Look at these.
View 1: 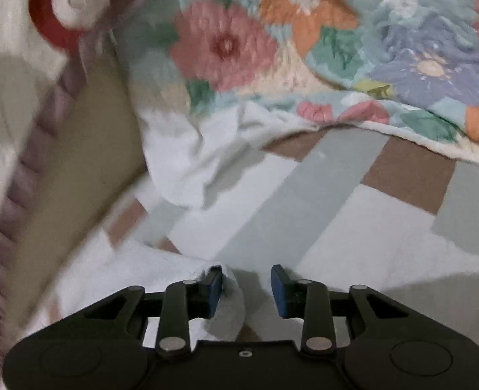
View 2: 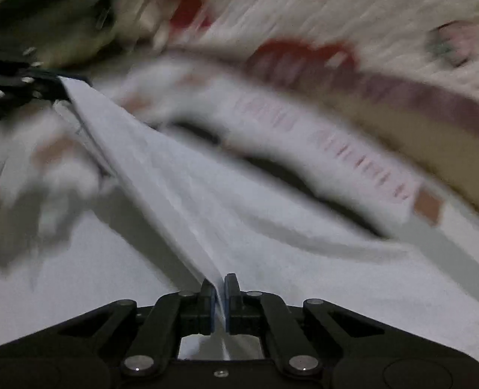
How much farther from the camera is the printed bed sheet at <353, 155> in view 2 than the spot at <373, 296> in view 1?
272 mm

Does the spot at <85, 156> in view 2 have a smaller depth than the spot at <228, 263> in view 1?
no

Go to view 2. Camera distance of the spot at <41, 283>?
approximately 185 mm

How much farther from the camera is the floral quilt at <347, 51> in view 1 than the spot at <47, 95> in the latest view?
59 mm

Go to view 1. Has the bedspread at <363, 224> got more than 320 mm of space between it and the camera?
no

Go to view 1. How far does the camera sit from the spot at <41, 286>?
approximately 321 mm

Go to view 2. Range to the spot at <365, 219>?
approximately 277 mm

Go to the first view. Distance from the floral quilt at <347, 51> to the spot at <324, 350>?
approximately 315 mm

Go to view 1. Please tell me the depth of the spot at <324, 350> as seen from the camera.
approximately 50 mm

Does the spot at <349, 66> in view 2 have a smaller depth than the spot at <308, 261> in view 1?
no

